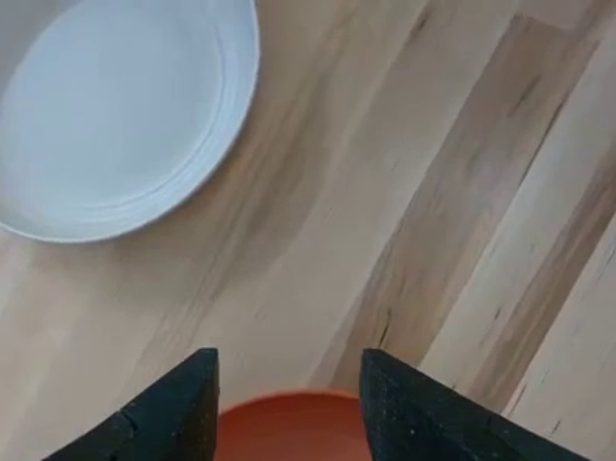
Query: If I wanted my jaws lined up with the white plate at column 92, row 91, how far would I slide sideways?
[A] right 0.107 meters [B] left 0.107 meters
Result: B
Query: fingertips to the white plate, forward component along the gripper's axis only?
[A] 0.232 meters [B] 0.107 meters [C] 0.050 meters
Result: A
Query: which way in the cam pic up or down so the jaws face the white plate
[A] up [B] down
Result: A
